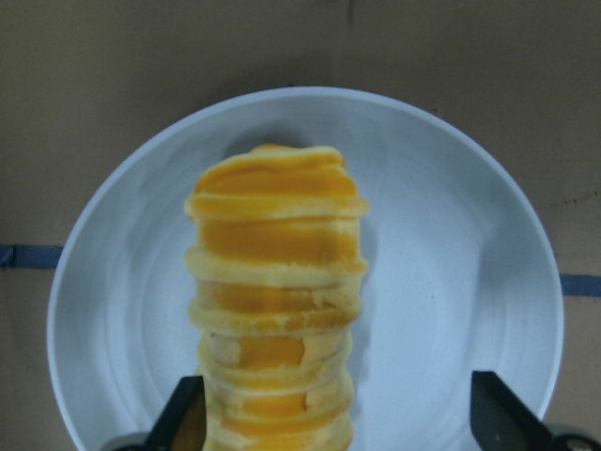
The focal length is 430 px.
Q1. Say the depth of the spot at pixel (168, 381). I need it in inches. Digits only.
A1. 7.6

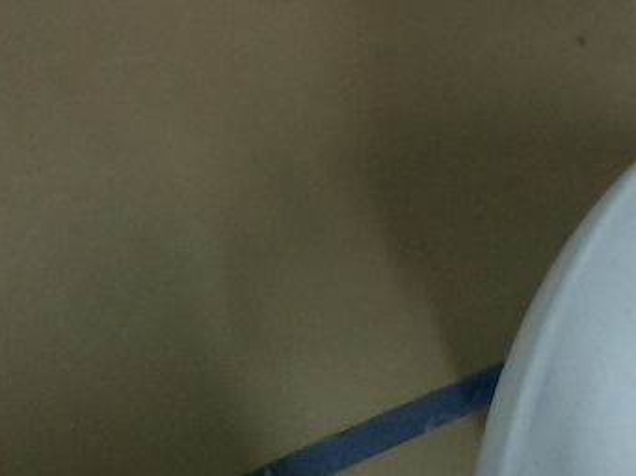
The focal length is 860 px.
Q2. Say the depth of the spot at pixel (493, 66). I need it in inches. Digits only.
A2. 8.4

